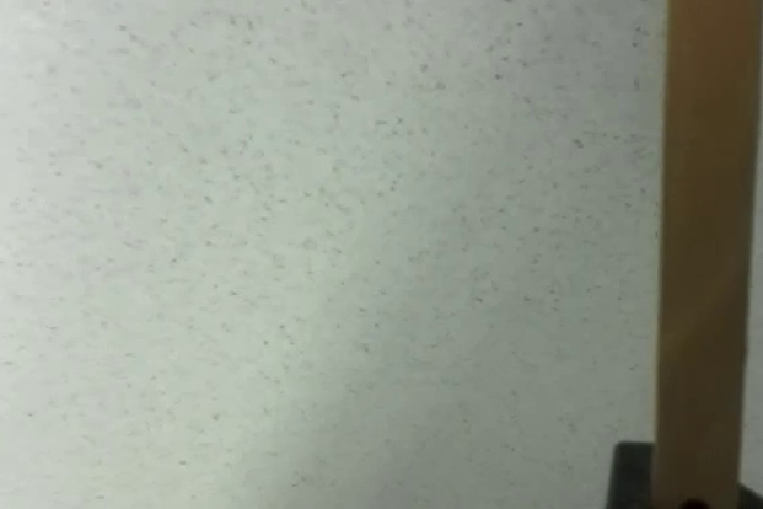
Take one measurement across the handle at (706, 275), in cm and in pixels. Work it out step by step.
Actual span ≈ 1.2 cm
Edges: (659, 274), (750, 277)
Apparent span = √((750 − 659)² + (277 − 274)²) = 91 px
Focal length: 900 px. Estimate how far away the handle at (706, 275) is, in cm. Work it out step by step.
Depth = focal length × actual span ÷ apparent span = 900 × 1.2 ÷ 91 = 11.9 cm
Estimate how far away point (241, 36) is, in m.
0.293
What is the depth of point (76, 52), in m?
0.294
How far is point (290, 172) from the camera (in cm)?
33.3
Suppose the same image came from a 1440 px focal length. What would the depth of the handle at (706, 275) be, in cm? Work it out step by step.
Depth = focal length × actual span ÷ apparent span = 1440 × 1.2 ÷ 91 = 19.0 cm
